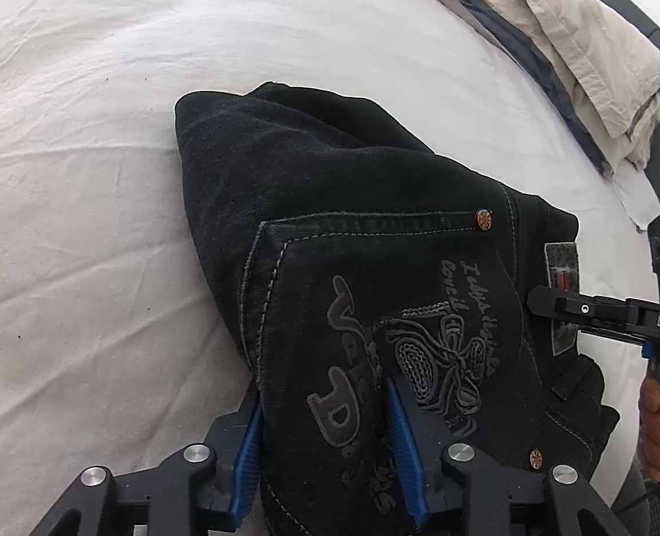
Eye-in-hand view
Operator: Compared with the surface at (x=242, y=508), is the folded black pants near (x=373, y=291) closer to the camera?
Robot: no
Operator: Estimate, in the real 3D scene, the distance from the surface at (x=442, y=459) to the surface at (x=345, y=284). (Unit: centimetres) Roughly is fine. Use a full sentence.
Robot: The surface at (x=345, y=284) lies at a distance from the surface at (x=442, y=459) of about 6cm.
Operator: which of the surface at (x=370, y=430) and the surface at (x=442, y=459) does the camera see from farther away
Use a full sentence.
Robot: As for the surface at (x=370, y=430) and the surface at (x=442, y=459), the farther away is the surface at (x=370, y=430).
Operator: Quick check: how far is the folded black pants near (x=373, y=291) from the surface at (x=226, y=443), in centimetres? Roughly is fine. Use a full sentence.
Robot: The surface at (x=226, y=443) lies at a distance from the folded black pants near (x=373, y=291) of about 6cm.
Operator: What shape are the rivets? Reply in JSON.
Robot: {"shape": "round"}
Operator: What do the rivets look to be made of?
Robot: Copper-coloured metal
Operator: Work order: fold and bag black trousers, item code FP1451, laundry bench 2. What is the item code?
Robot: The item code is FP1451.
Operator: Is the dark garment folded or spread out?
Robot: The dark garment is folded up in a bundle.
